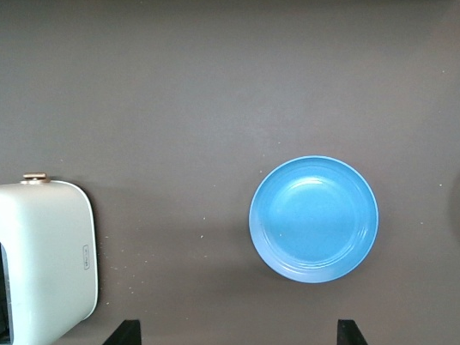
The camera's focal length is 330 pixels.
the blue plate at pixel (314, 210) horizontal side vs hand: right
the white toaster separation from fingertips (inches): 14.0
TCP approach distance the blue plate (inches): 14.4
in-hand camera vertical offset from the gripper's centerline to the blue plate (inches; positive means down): -0.6
